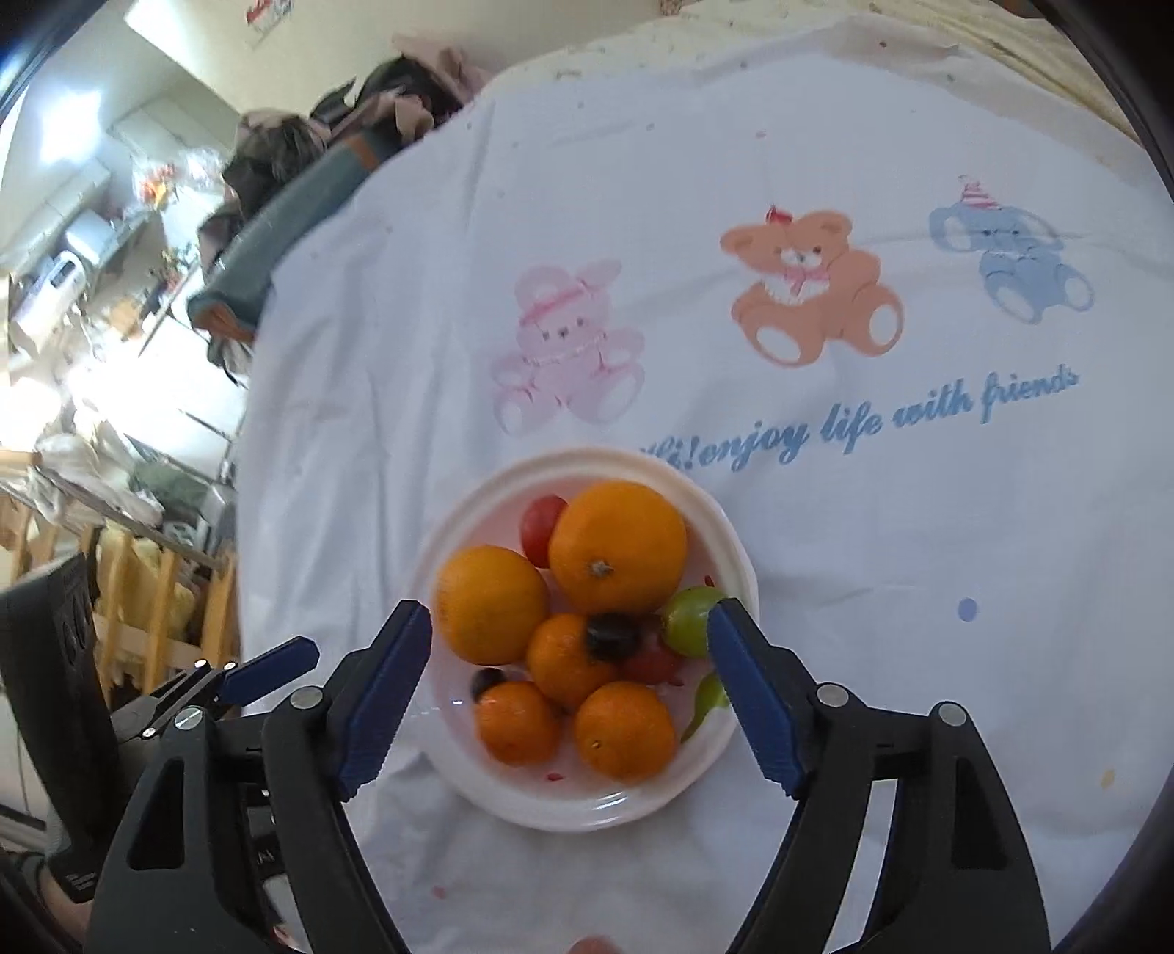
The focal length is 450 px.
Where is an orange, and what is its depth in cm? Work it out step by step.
Location: (617, 541)
Edges: (549, 547), (687, 547)
Apparent span = 687 - 549 = 138 px
Physical span: about 6.0 cm
Depth = focal length * physical span / apparent span = 450 * 6.0 / 138 = 19.6 cm
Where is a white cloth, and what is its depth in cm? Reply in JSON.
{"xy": [935, 508], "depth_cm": 15.3}
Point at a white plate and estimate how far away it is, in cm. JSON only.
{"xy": [560, 796], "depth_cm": 17.8}
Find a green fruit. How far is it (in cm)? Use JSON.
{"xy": [687, 614], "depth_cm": 16.8}
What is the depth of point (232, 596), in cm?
112.9
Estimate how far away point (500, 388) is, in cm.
30.9
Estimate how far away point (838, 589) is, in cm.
16.6
